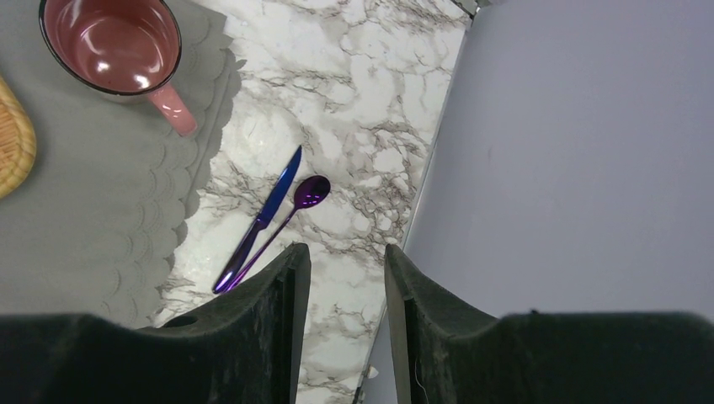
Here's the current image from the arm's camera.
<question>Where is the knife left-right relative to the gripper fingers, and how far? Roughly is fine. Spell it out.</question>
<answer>left by six inches</answer>
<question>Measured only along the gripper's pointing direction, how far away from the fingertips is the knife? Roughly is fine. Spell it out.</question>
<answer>six inches</answer>
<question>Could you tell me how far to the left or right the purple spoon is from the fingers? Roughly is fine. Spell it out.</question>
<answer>left by two inches</answer>
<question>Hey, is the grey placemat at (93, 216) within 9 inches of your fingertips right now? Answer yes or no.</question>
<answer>no</answer>
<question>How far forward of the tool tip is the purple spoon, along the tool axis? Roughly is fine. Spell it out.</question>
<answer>ten inches</answer>
